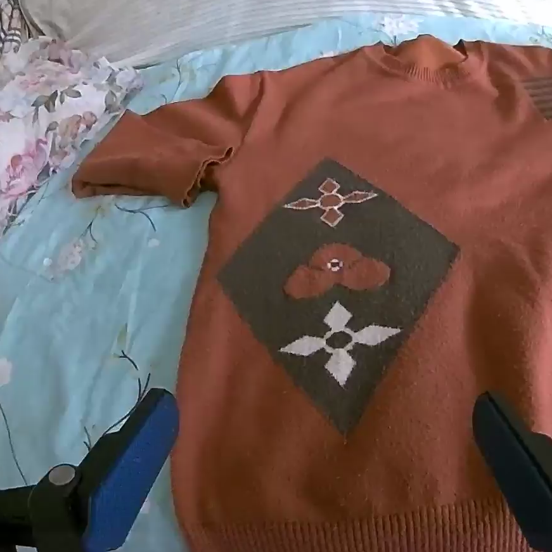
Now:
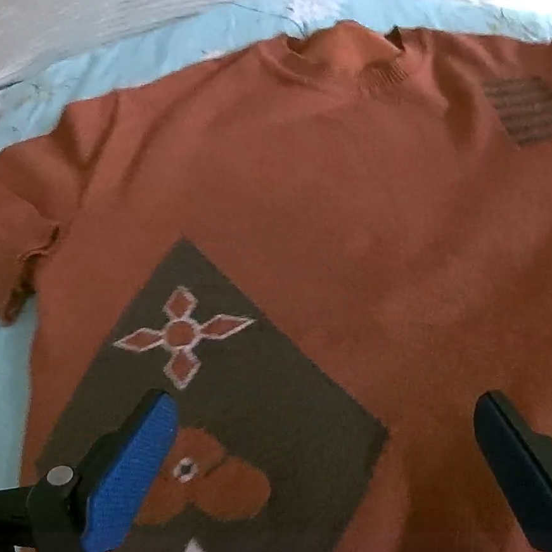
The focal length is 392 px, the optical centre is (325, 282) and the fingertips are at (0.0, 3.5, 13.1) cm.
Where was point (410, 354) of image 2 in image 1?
[471, 217]
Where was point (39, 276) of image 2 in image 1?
[218, 175]
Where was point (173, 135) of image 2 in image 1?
[310, 102]
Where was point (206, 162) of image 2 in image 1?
[336, 118]
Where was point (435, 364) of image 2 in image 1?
[486, 222]
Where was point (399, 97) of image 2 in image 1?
[464, 88]
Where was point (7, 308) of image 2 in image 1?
[187, 196]
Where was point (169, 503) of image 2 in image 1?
[323, 283]
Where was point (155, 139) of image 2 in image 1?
[296, 104]
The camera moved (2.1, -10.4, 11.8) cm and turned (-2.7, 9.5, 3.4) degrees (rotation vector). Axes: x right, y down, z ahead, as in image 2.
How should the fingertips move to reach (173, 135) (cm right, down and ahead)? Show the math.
In image 1: (310, 102)
Lens distortion: too large to triangulate
Depth ≈ 27.0 cm
Right of the camera ≈ -11.6 cm
Down from the camera ≈ -11.3 cm
From the fingertips = (right, down, depth) - fingertips = (-11.6, -11.3, 27.0) - (0.0, 3.5, 13.1) = (-11.6, -14.8, 13.9) cm
Between the fingers? no
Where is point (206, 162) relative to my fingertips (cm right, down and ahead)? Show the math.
In image 1: (336, 118)
Lens distortion: too large to triangulate
Depth ≈ 25.5 cm
Right of the camera ≈ -8.2 cm
Down from the camera ≈ -8.3 cm
From the fingertips = (right, down, depth) - fingertips = (-8.2, -8.3, 25.5) - (0.0, 3.5, 13.1) = (-8.2, -11.8, 12.4) cm
Between the fingers? no
